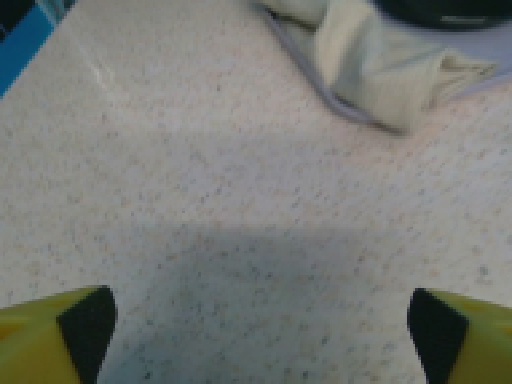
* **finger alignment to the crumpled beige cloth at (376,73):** right by 3.0 in, up by 1.9 in
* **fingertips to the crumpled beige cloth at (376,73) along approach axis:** 6.1 in
